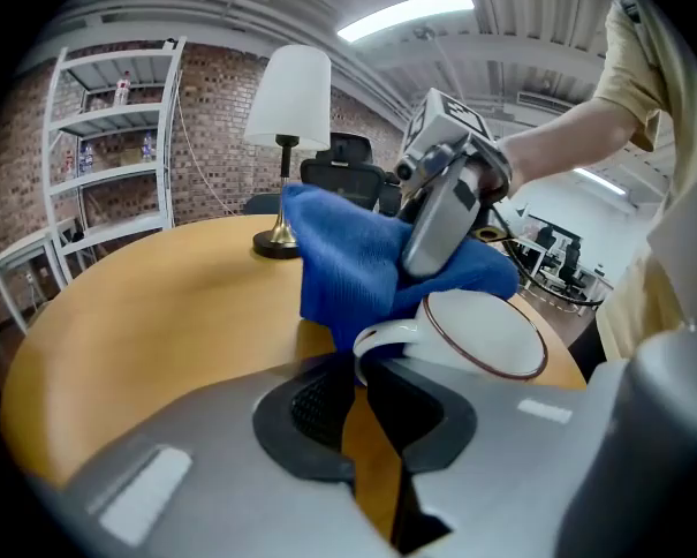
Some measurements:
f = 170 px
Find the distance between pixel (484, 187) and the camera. 12.1cm
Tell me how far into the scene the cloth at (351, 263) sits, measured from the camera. 9.3cm
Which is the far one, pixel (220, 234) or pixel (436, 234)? pixel (220, 234)
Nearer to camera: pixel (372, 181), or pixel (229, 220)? pixel (229, 220)
